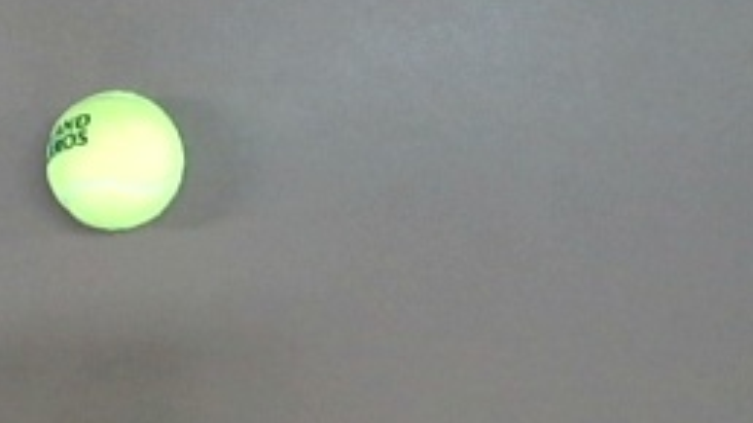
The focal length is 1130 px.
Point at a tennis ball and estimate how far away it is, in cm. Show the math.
Position in the image: (115, 150)
Opposite edges: (116, 91), (116, 229)
Span in pixels = 229 - 91 = 138 px
True span ≈ 6.6 cm
Distance = focal length * true span / span in pixels = 1130 * 6.6 / 138 = 54.0 cm
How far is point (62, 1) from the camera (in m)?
0.591
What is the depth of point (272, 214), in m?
0.592
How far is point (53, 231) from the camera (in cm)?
59.5
